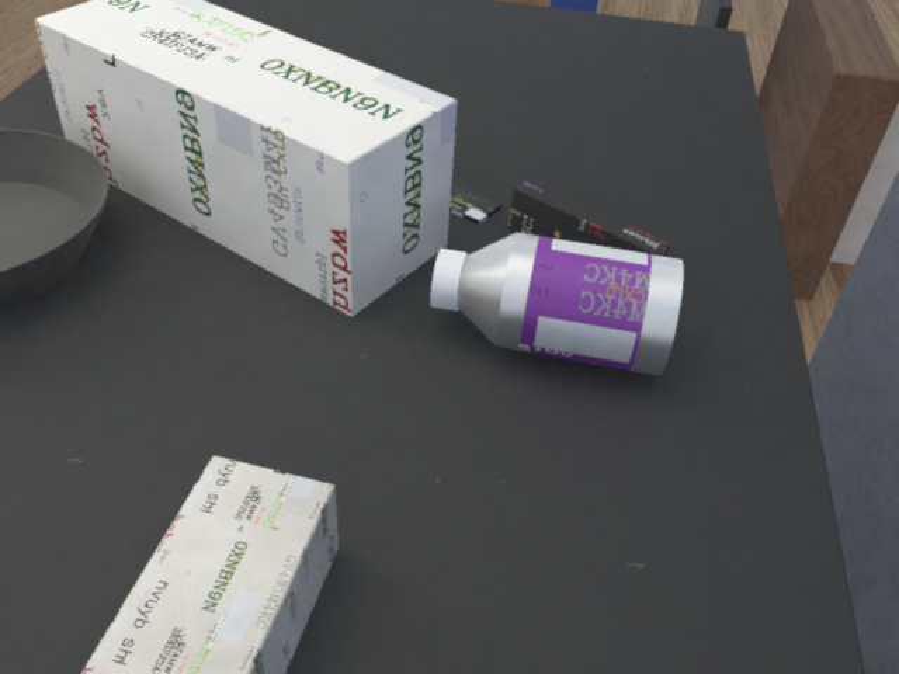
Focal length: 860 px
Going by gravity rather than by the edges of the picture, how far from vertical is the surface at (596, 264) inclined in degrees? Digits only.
79
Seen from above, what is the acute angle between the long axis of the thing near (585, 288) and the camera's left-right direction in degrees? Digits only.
11
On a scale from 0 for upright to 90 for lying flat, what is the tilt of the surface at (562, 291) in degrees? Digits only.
46
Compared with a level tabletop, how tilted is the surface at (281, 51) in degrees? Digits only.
0
